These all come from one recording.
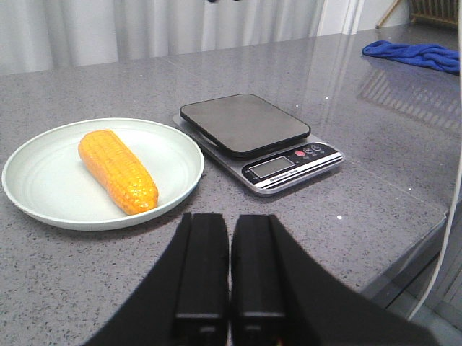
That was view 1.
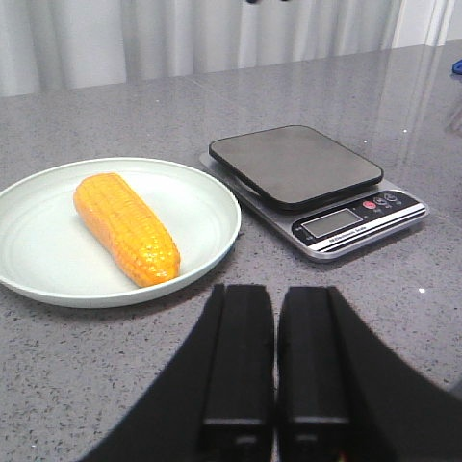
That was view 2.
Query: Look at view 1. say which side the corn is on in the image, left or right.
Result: Left.
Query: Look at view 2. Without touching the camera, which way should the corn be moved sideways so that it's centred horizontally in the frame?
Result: Right.
